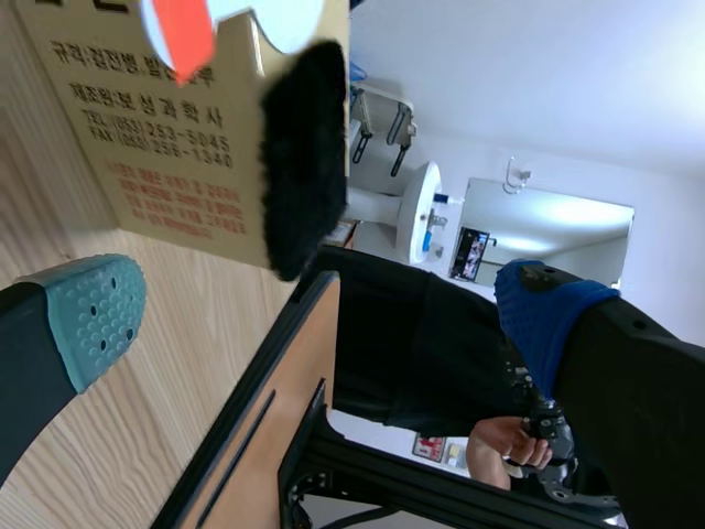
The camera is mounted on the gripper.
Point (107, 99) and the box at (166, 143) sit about 3 centimeters from each other.
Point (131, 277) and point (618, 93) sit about 204 centimeters from each other.
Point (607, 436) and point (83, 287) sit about 11 centimeters from each other.
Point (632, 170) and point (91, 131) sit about 272 centimeters from each other.
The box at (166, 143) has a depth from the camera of 18 centimeters.
